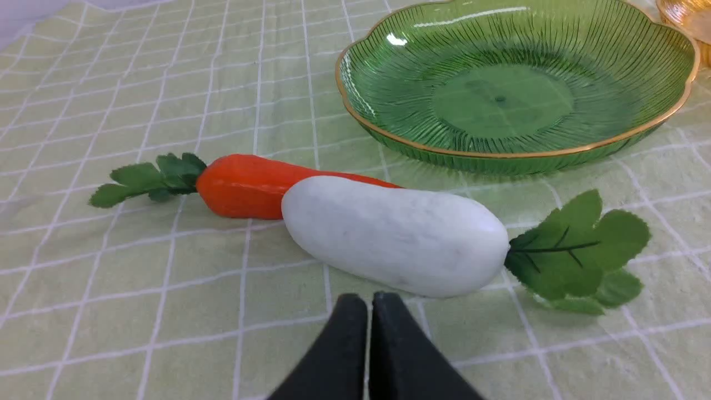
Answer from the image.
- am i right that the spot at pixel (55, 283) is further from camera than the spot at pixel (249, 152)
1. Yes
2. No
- 2. No
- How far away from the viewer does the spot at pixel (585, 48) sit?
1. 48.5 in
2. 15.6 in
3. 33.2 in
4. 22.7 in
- 2. 15.6 in
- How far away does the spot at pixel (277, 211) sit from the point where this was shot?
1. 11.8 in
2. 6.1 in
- 1. 11.8 in
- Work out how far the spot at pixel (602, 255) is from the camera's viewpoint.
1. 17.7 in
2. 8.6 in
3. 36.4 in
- 2. 8.6 in
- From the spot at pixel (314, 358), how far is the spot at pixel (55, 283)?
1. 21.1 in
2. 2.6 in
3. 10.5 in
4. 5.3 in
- 3. 10.5 in
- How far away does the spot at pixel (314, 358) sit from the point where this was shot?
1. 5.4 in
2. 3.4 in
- 2. 3.4 in
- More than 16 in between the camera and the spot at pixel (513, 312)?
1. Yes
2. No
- 2. No
